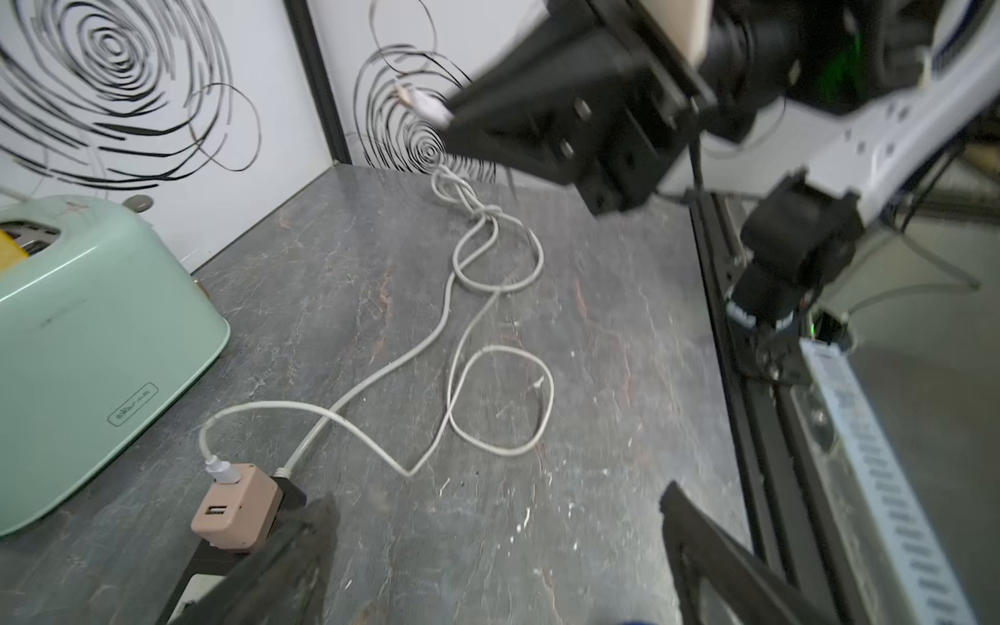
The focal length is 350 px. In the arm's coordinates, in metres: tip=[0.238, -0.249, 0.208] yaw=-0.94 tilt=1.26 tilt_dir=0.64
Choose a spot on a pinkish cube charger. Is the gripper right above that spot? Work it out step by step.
Pinkish cube charger: at (233, 506)
Going straight down, the gripper lands at: (505, 623)
Error right in the image ≈ -0.171 m
Error up in the image ≈ 0.047 m
Image right, in the arm's axes = (cos(yaw), sin(yaw)) = (cos(-0.94), sin(-0.94)) = (0.590, -0.808)
Image up, in the arm's axes = (-sin(yaw), cos(yaw)) = (0.808, 0.590)
Move = error right × image right + error up × image up = -0.171 × (0.590, -0.808) + 0.047 × (0.808, 0.590) = (-0.063, 0.166) m
Goal = tip + move = (0.238, -0.249) + (-0.063, 0.166) = (0.175, -0.083) m
Length of the move = √((-0.063)² + 0.166²) = 0.178 m
Lined up (within 0.02 m)? 0.178 ≥ 0.02, so no
